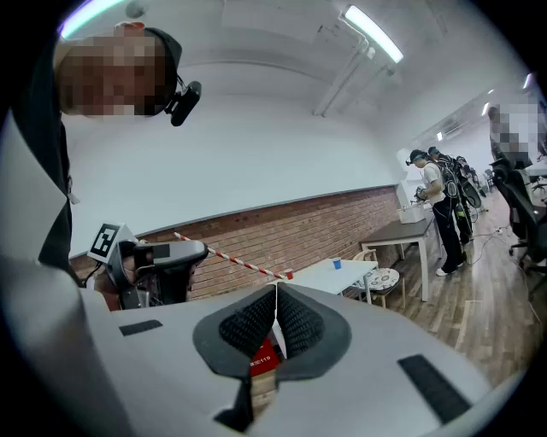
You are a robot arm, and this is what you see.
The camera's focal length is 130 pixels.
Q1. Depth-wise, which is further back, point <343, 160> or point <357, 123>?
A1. point <357, 123>

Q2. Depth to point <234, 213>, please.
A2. approx. 1.19 m

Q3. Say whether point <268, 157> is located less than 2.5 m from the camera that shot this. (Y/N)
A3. Y

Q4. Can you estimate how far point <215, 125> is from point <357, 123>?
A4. approx. 2.98 m

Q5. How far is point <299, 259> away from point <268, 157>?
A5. approx. 1.11 m

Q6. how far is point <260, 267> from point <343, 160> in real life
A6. approx. 1.80 m

